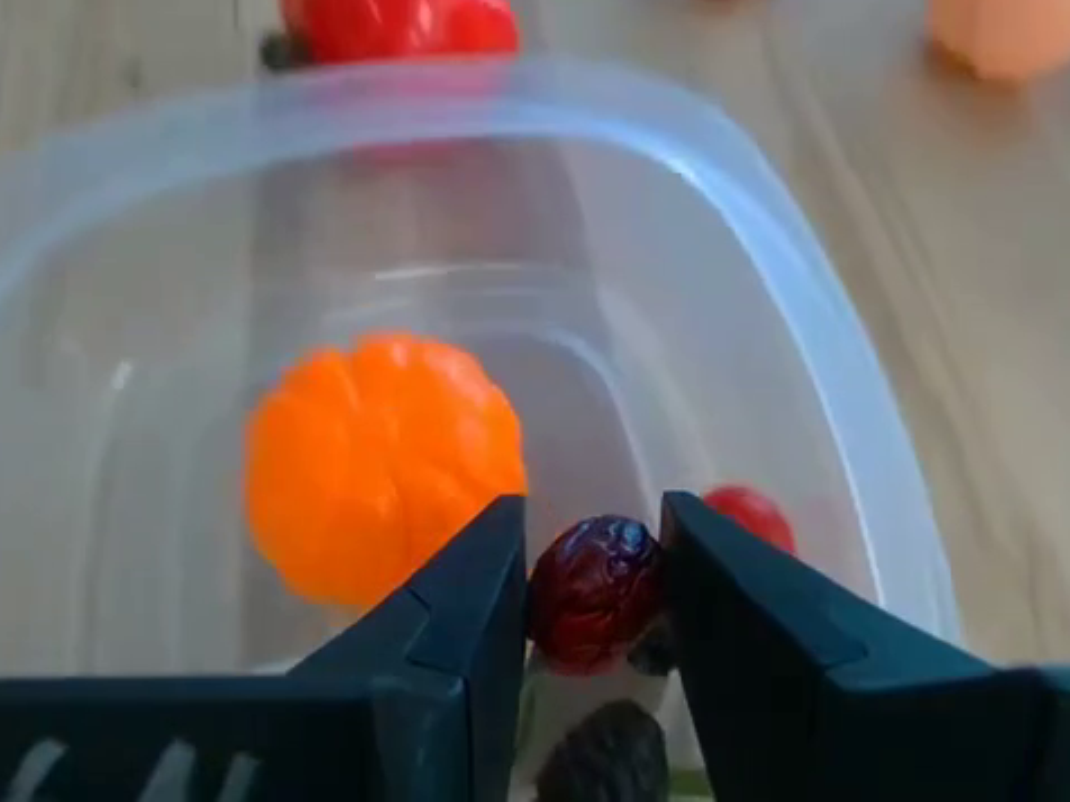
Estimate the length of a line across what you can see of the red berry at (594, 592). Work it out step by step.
Physical size ≈ 2.2 cm
Edges: (594, 517), (594, 672)
Apparent size = 672 - 517 = 155 px
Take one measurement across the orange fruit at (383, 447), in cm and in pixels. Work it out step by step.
Physical size ≈ 5.1 cm
Edges: (256, 544), (484, 372)
Apparent size = √((484 - 256)² + (544 - 372)²) = 286 px
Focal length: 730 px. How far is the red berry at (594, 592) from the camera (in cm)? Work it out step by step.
Depth = focal length · physical size / apparent size = 730 · 2.2 / 155 = 10.4 cm
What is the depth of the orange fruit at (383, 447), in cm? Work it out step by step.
Depth = focal length · physical size / apparent size = 730 · 5.1 / 286 = 13.0 cm
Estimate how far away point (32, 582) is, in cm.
15.6
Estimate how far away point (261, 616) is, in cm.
15.2
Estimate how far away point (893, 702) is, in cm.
4.8
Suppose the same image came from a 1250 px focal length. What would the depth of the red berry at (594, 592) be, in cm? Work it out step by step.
Depth = focal length · physical size / apparent size = 1250 · 2.2 / 155 = 17.7 cm
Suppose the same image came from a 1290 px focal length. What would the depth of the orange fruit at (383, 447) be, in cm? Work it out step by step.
Depth = focal length · physical size / apparent size = 1290 · 5.1 / 286 = 23.0 cm
